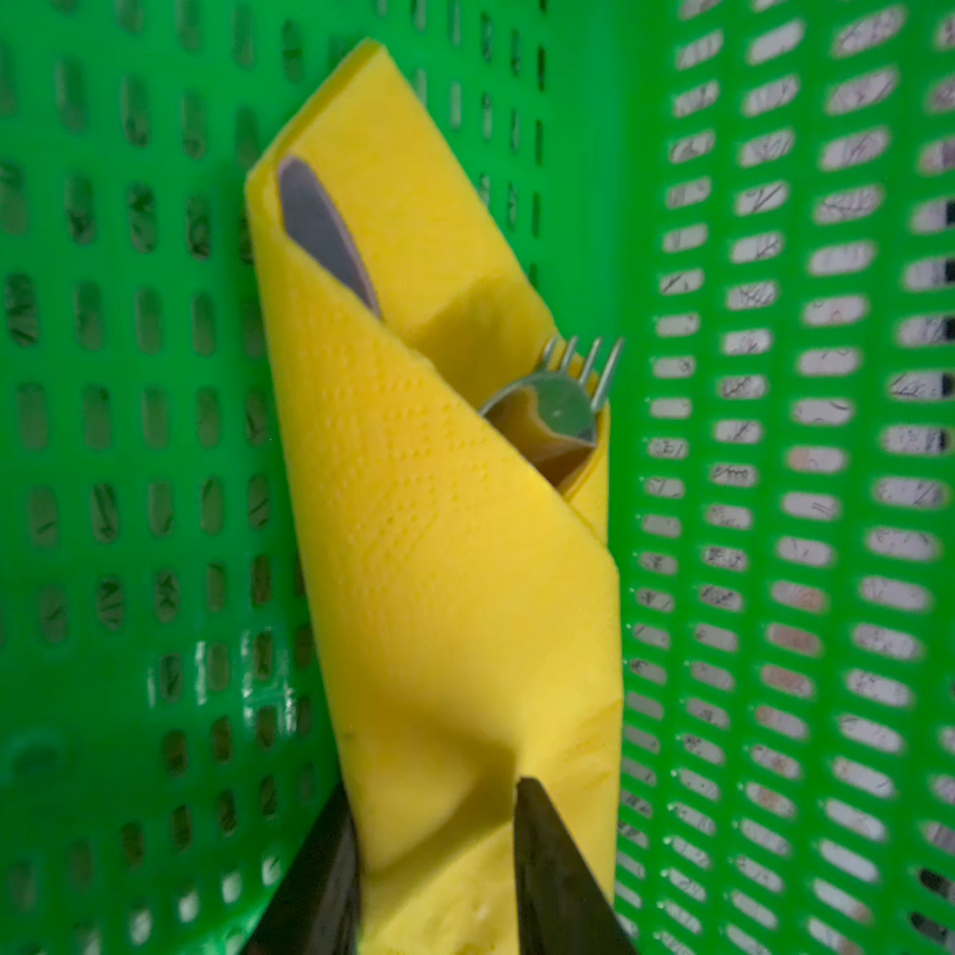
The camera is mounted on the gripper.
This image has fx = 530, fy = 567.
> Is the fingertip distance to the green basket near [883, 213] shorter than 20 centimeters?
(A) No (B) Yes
B
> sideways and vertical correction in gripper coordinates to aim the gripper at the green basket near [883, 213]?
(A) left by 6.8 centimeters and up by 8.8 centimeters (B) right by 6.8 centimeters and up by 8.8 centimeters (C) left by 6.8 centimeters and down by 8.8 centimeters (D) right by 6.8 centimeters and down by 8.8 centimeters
B
